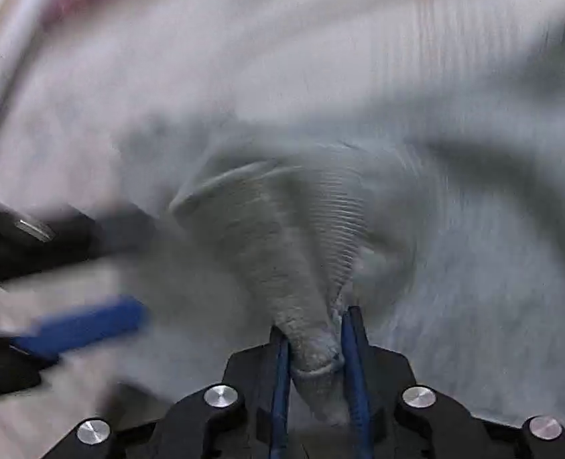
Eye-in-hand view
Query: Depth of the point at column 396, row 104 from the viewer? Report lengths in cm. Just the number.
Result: 27.4
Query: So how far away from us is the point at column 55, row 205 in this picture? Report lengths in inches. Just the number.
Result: 19.1
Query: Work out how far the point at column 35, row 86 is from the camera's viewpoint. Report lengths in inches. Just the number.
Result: 27.9
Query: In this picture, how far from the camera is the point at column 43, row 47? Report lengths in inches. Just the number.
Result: 30.8
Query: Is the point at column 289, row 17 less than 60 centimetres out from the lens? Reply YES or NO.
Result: YES
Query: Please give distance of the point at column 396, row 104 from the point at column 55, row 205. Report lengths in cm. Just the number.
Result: 43.7
